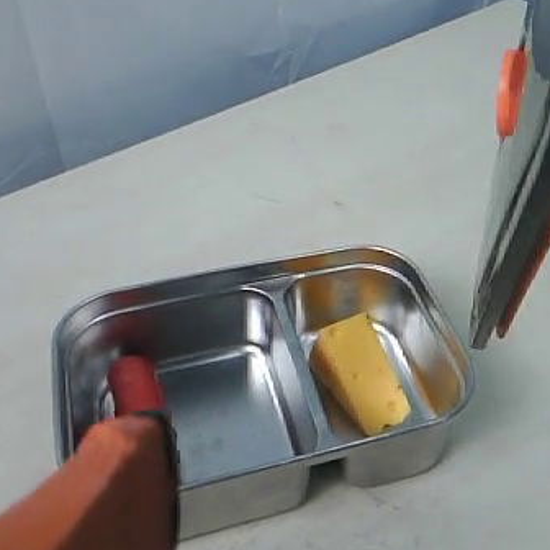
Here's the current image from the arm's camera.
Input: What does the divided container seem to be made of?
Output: Shiny metal, likely stainless steel.
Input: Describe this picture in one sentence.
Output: A divided silver container sits on a pale surface with a yellow cheese-like wedge in one compartment and a red object in the other, while orange and dark gripper parts show at the edges.
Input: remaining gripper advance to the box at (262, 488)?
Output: 0.236 m
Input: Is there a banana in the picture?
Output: No, there is no banana in view.
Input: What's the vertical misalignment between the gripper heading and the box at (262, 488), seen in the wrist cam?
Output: 0.178 m down
